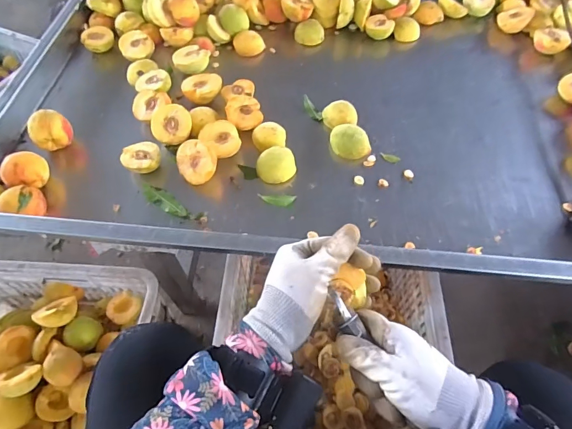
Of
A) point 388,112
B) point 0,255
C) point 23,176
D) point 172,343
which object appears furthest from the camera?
point 0,255

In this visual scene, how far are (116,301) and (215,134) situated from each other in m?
0.347

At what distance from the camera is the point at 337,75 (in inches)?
28.36

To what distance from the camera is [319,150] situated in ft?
2.030

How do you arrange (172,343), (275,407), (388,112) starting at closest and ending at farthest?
(275,407)
(172,343)
(388,112)

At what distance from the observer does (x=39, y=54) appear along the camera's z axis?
0.686 meters

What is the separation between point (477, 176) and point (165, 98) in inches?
20.12

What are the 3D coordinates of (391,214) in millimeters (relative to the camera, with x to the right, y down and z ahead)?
(152, 0, 554)

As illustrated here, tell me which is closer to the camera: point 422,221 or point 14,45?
point 422,221

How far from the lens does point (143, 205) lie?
565mm

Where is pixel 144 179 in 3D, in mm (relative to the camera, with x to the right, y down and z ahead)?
(-219, -54, 598)

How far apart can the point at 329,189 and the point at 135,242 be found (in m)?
0.280

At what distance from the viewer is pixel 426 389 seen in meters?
0.306

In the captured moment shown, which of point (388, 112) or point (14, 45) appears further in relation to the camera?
point (14, 45)

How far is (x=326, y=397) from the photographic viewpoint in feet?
1.940

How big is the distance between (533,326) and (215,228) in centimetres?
74.7

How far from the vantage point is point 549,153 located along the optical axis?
617 mm

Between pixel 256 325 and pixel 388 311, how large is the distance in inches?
19.29

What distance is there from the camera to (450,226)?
54.0 cm

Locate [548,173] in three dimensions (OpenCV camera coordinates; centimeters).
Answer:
(40.4, -6.3, 59.3)

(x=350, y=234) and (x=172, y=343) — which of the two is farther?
(x=172, y=343)

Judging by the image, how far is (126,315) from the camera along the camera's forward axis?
662 mm

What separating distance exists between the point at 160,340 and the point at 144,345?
18 millimetres
